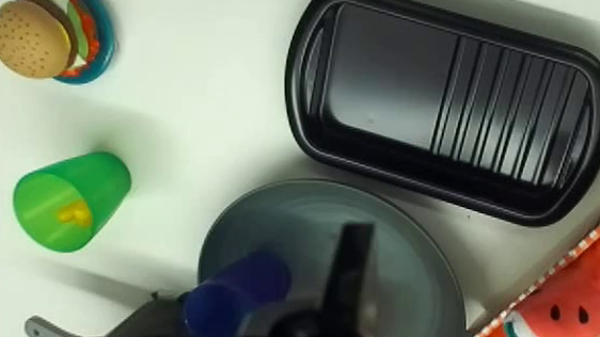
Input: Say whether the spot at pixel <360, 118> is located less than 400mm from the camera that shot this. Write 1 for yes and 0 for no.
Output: 0
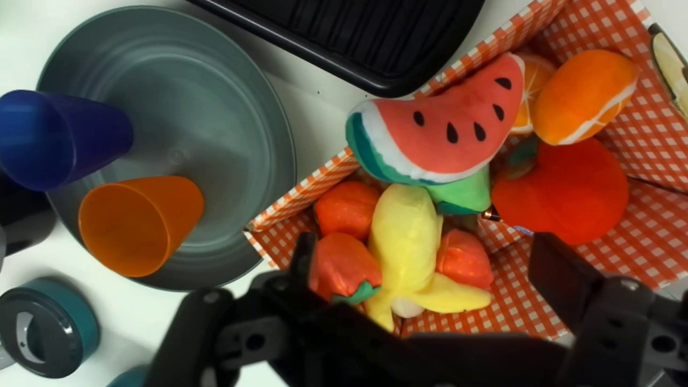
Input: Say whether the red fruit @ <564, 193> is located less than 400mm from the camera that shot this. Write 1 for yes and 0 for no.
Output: 1
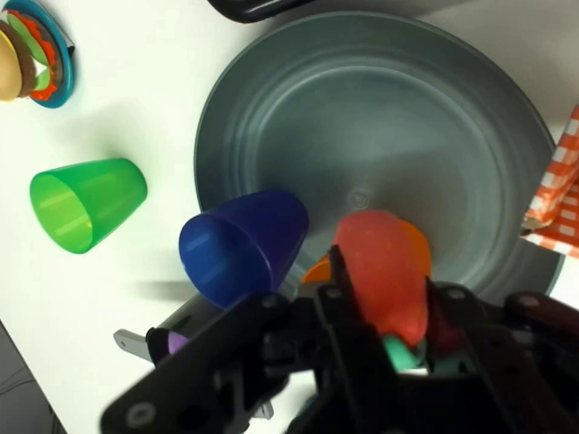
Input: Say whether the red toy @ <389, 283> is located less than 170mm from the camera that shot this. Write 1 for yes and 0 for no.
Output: 1
